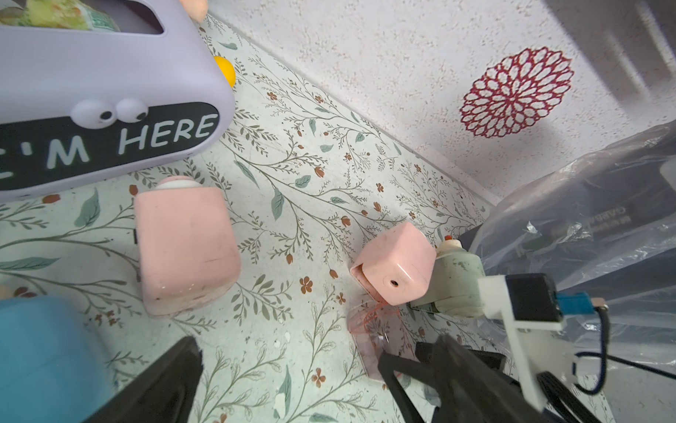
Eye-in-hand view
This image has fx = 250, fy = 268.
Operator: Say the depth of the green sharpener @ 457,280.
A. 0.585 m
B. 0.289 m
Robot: B. 0.289 m
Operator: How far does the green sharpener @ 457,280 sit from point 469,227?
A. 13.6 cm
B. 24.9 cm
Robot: B. 24.9 cm
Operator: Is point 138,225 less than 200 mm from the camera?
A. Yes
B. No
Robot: A. Yes
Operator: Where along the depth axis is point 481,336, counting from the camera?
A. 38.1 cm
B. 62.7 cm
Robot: A. 38.1 cm
